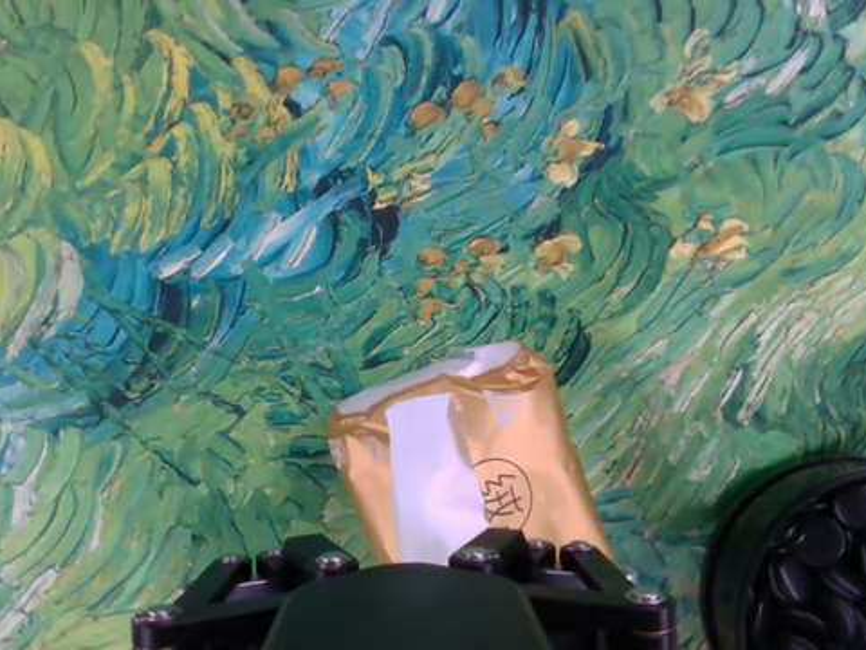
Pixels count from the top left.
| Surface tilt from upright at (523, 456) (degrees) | 73 |
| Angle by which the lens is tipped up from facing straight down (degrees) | 3 |
